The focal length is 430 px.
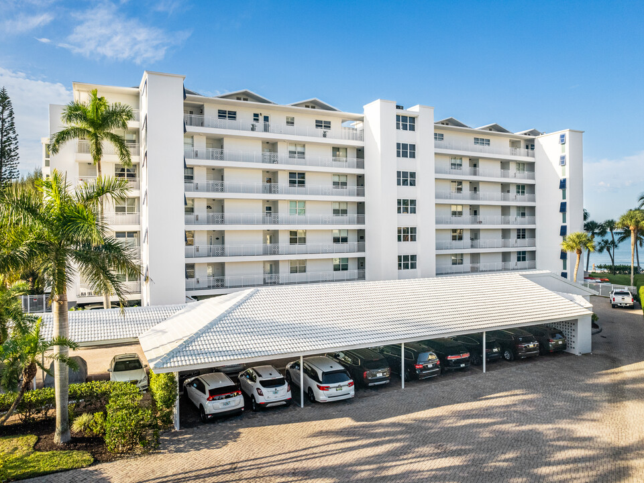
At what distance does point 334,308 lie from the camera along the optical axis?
824 inches

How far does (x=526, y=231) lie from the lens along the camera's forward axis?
159 feet

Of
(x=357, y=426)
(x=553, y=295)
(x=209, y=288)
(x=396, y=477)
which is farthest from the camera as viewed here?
(x=209, y=288)

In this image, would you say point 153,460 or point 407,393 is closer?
point 153,460

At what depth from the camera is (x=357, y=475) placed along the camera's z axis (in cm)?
1194

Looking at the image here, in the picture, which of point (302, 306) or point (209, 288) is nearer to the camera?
point (302, 306)

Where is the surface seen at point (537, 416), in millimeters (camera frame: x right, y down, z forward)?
(7964, 6502, 15945)

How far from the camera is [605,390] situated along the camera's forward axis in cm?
1878

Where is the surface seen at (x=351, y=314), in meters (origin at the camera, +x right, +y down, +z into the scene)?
(1.39, 3.50, 20.49)

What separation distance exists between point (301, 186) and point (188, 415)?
23945 mm

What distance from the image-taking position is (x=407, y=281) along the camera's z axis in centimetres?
2567

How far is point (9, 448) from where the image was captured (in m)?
13.1

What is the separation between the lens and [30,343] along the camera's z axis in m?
11.5

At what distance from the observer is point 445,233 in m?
43.4

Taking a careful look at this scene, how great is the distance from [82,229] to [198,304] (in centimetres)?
1152

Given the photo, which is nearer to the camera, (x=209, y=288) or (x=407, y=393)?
(x=407, y=393)

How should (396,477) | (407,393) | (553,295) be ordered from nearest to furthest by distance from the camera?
(396,477) → (407,393) → (553,295)

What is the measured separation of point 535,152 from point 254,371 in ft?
142

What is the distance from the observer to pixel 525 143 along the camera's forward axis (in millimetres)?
48689

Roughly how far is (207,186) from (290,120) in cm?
970

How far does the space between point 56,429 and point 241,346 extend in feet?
21.4

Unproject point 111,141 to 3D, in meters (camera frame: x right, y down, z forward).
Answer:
(-13.39, -6.39, 26.83)

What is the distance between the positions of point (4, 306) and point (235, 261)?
22.1 metres
